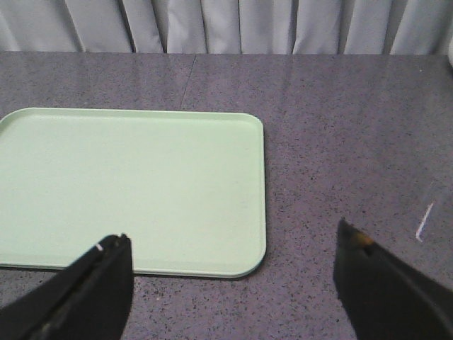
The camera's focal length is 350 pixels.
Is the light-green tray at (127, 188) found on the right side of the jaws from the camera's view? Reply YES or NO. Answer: NO
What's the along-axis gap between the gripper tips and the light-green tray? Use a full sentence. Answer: The approach-axis offset between the TCP and the light-green tray is 27cm.
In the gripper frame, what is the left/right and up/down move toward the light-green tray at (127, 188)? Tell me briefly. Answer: The gripper should go 12cm to the left and 10cm down.
